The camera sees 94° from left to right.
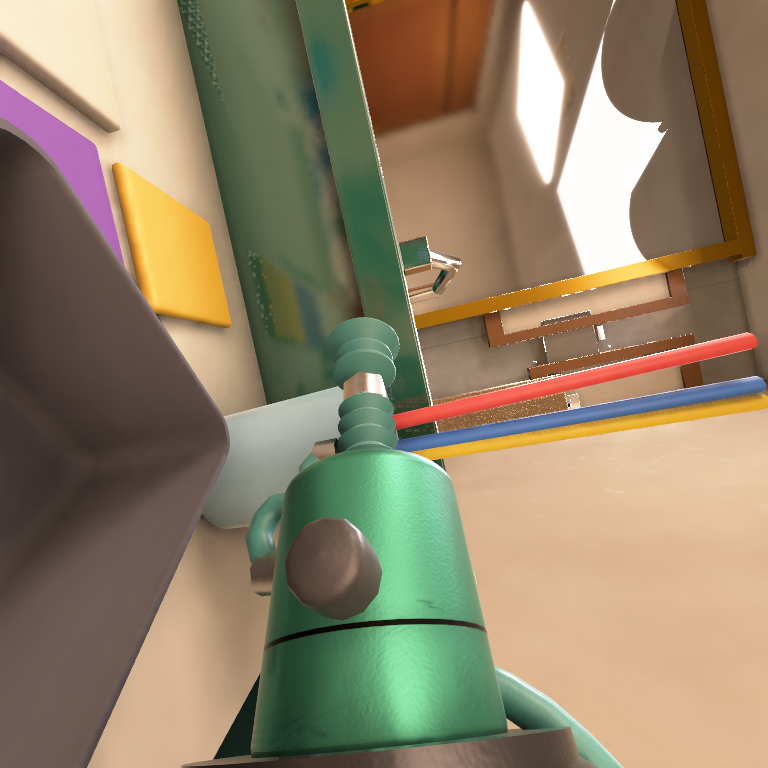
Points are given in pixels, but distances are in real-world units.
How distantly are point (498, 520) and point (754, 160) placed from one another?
1.96 metres

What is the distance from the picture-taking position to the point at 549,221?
174.0cm

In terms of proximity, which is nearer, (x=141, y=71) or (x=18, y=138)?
(x=18, y=138)

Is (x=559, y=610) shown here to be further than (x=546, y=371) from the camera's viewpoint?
No

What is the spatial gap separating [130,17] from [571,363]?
188.7 cm

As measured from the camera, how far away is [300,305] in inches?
10.37

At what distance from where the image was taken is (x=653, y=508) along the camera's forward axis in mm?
766

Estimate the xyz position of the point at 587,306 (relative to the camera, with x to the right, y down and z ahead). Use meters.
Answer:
(0.992, -0.378, 1.754)

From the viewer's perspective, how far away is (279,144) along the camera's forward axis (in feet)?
0.85

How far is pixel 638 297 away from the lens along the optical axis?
5.664 ft

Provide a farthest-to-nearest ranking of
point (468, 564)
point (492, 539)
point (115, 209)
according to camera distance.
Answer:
point (492, 539)
point (115, 209)
point (468, 564)

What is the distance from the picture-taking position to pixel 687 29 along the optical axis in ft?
5.44

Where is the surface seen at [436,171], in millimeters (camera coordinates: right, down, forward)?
(261, -1058, 1792)

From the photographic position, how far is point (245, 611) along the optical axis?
19.3cm

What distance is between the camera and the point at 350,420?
0.313 feet

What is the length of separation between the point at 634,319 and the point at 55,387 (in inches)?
85.96

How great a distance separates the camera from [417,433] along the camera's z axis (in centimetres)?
22.7

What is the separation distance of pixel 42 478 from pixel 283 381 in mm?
165

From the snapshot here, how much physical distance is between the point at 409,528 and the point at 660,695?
1.739 feet

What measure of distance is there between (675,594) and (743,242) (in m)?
1.89

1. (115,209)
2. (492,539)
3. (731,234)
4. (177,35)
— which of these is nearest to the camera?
(115,209)

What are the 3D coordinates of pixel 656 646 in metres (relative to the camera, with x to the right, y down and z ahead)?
(0.334, 0.322, 0.441)

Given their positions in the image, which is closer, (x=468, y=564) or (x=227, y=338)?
(x=468, y=564)
